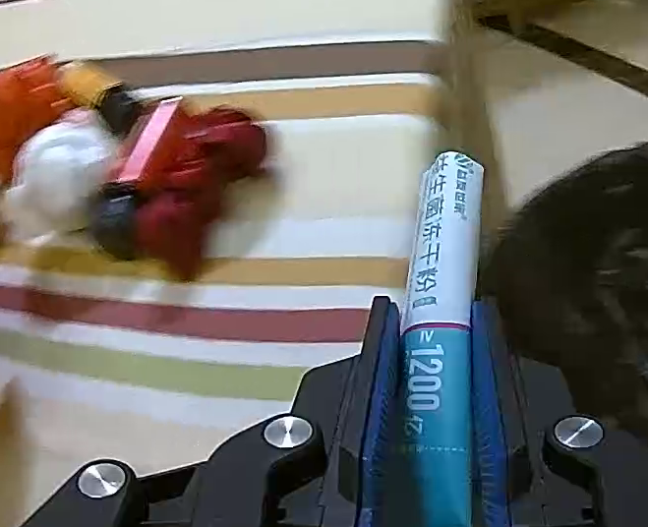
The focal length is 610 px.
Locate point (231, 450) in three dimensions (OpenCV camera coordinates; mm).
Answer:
(-13, 26, 81)

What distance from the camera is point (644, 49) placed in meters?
1.271

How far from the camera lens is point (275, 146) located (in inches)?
9.67

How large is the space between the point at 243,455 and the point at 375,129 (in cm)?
18.5

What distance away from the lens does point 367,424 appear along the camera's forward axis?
88 millimetres

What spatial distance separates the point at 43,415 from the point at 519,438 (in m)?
0.157

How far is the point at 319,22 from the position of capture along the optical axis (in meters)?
0.313

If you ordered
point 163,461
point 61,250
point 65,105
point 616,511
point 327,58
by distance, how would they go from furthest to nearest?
point 327,58 > point 65,105 > point 61,250 > point 163,461 > point 616,511

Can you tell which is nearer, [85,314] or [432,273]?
[432,273]

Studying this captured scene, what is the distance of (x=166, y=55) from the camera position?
317 millimetres

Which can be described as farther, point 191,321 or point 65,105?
point 65,105

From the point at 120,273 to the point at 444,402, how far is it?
145mm

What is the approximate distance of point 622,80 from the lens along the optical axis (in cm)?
121.2

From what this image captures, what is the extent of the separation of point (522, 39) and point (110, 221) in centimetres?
139.7

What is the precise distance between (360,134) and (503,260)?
0.323 ft

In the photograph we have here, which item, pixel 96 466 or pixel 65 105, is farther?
pixel 65 105

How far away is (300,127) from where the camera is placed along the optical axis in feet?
0.827

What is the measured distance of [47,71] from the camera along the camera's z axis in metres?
0.266

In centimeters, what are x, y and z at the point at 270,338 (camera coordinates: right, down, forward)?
(-1.7, 2.3, 18.5)

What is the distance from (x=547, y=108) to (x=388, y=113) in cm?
107.5

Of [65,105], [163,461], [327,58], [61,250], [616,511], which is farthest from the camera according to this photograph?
[327,58]

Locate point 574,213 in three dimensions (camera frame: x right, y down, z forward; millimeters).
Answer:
(138, -26, 314)

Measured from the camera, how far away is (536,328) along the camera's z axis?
29.3 centimetres
